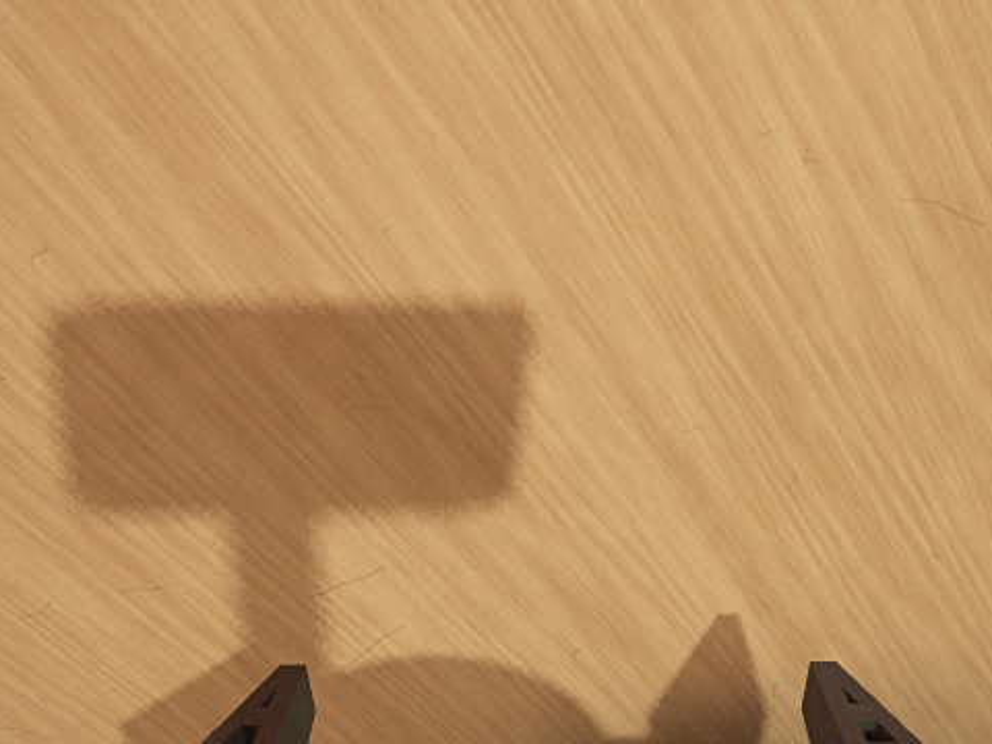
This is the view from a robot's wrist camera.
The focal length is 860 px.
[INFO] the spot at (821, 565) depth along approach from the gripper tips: 1.3 inches
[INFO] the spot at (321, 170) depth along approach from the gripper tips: 1.2 inches
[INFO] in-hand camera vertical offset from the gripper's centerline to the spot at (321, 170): up 3.1 inches
